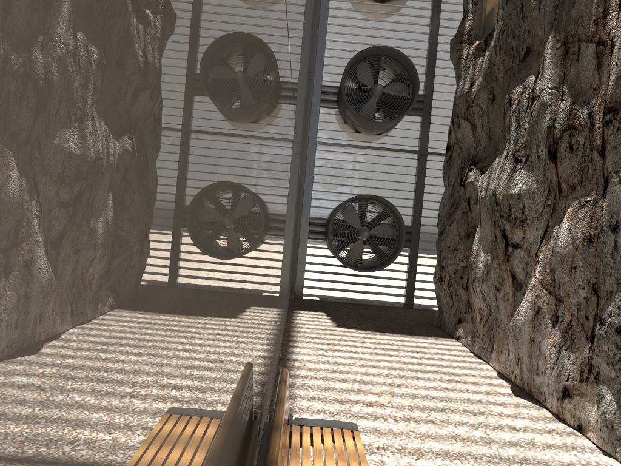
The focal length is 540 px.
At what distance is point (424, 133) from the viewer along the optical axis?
40.5ft

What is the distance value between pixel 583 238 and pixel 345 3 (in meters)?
9.18

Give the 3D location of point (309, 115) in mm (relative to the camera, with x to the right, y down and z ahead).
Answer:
(-21, -2666, 12220)

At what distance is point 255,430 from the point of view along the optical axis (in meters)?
2.65

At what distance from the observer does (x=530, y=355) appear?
5934 mm

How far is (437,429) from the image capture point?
15.5 feet

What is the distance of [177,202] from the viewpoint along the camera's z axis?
2.05 feet

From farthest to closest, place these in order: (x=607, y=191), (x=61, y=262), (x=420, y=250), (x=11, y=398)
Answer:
(x=420, y=250), (x=607, y=191), (x=61, y=262), (x=11, y=398)

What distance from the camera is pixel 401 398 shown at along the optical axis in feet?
18.1

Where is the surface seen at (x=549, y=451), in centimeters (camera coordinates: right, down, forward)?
(198, 180, 445)

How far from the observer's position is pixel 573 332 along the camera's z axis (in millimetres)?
5322

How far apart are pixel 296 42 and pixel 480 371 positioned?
5.21 metres

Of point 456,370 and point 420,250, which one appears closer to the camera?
point 456,370

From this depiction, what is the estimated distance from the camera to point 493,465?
160 inches

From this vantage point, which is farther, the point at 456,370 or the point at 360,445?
the point at 456,370

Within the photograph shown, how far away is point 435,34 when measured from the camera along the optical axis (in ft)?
40.5

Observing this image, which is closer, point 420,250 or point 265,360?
point 265,360

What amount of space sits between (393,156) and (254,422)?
10367 millimetres

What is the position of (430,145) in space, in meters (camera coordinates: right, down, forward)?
(2.78, -2.02, 12.50)

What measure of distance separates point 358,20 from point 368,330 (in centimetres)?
736

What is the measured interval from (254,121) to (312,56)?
10.6m

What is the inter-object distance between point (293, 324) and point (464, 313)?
2887mm

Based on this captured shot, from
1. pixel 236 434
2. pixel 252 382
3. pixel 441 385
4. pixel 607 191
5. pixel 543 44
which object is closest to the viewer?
pixel 236 434
